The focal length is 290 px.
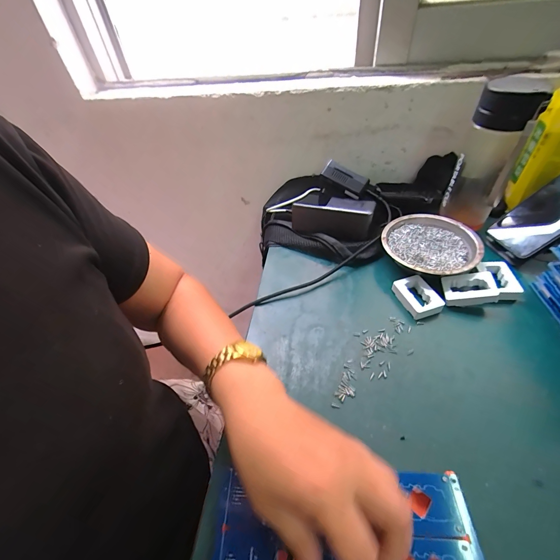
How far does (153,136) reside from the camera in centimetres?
59.4

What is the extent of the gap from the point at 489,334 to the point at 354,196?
0.905 feet

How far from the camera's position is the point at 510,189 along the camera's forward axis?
18.91 inches

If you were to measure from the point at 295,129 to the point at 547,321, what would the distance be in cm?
46.8

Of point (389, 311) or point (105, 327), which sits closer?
point (105, 327)

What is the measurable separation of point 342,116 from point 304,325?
37.4 cm

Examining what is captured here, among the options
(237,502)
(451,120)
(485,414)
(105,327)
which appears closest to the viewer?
(105,327)

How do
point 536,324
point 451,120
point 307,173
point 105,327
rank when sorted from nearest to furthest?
point 105,327 → point 536,324 → point 451,120 → point 307,173

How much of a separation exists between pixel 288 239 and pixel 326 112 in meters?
0.234

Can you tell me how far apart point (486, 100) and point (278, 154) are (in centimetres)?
32.8

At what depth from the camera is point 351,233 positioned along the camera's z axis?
18.80 inches

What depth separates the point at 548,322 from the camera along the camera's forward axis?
0.351 m

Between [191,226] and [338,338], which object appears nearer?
[338,338]

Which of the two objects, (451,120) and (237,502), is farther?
(451,120)

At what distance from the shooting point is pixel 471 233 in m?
0.417

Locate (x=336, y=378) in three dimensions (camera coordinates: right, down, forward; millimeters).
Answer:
(62, 108, 319)

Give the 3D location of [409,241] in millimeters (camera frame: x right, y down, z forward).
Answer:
(190, -57, 426)

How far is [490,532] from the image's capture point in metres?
0.222

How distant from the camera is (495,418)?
27.8 centimetres

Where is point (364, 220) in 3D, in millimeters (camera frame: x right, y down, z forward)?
(130, -91, 447)

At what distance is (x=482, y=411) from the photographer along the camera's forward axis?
0.282 meters

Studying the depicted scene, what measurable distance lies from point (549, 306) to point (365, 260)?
0.230m

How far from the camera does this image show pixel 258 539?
0.217 metres
